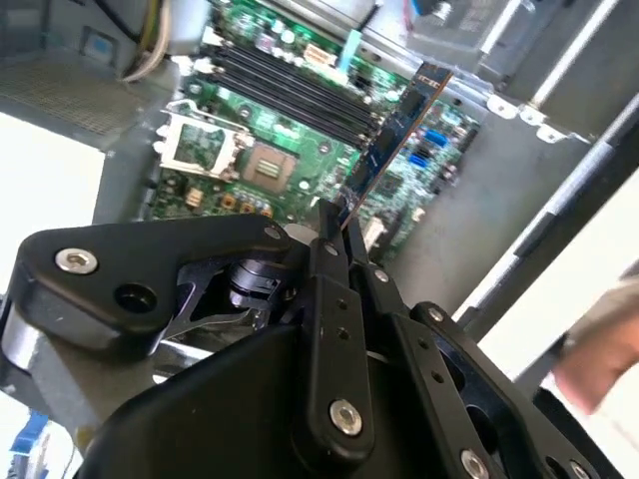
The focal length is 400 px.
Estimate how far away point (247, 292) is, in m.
0.11
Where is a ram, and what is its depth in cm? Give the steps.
Location: (395, 130)
Endpoints: (339, 215), (438, 66)
Size in the image = sqrt((438 - 339)**2 + (215 - 66)**2) = 179 px
Physical size ~ 6.4 cm
Depth = focal length * physical size / size in the image = 400 * 6.4 / 179 = 14.3 cm
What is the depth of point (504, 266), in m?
0.25
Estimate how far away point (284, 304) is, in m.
0.11
